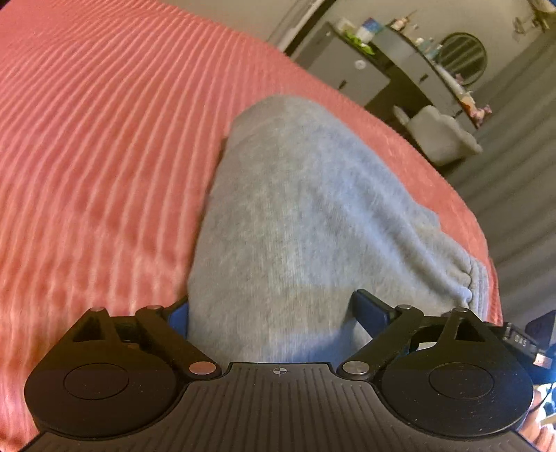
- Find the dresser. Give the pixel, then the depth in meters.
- (399, 73), 1.3 m
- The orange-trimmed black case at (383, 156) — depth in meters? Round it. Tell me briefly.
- The camera can't see the orange-trimmed black case from here.
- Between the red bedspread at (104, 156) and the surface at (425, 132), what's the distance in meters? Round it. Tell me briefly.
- The distance is about 1.7 m.
